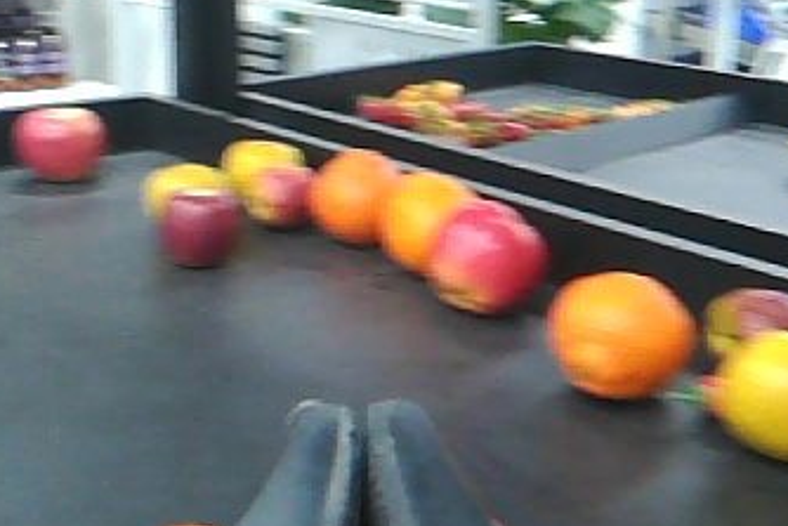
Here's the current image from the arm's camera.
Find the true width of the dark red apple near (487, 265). 9 centimetres
